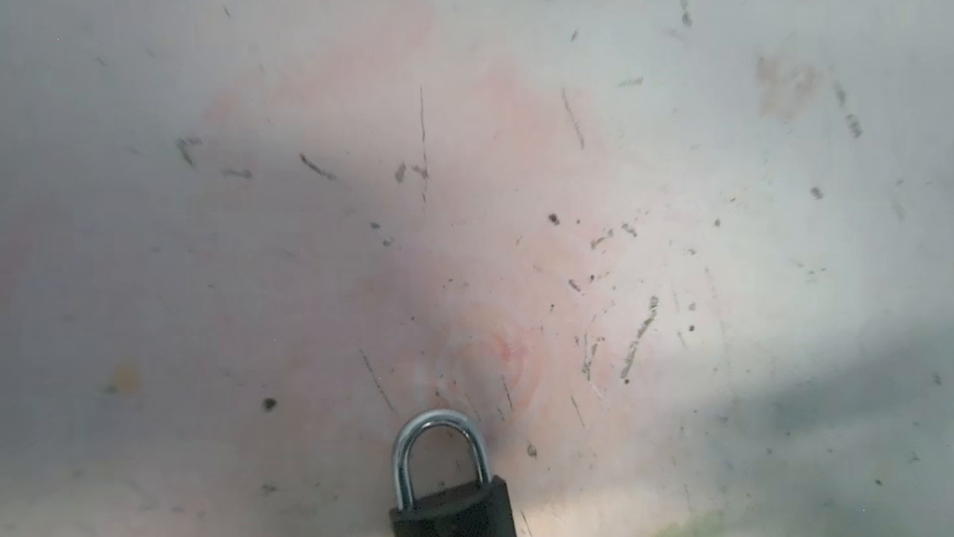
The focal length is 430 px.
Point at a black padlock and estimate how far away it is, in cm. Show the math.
Pixel: (454, 530)
Opposite edges: (392, 528), (510, 503)
Span in pixels = √((510 - 392)² + (528 - 503)²) = 121 px
Actual span ≈ 3.1 cm
Depth = focal length · actual span / span in pixels = 430 · 3.1 / 121 = 11.0 cm
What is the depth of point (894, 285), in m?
0.168
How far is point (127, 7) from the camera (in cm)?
10.7
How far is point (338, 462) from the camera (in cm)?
11.7
